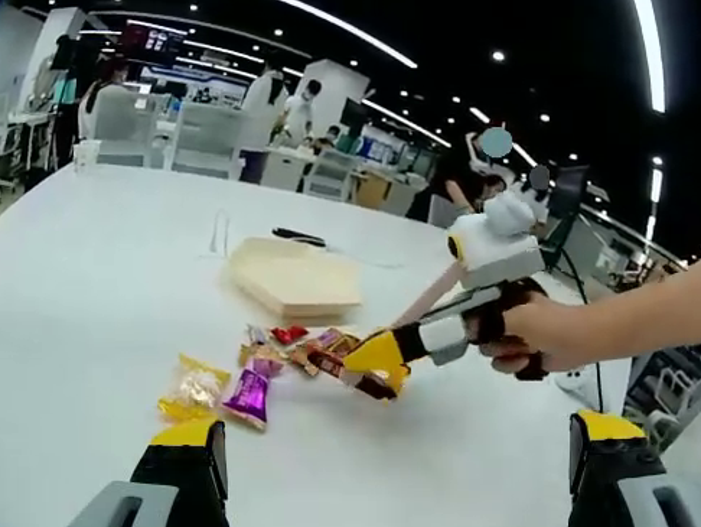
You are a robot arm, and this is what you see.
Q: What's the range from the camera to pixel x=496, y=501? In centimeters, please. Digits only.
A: 19.2
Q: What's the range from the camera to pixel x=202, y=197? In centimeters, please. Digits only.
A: 72.5
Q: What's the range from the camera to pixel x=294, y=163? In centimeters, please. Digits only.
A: 281.2
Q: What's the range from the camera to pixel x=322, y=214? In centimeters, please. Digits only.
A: 96.1
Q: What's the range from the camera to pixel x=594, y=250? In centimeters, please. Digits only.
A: 411.5
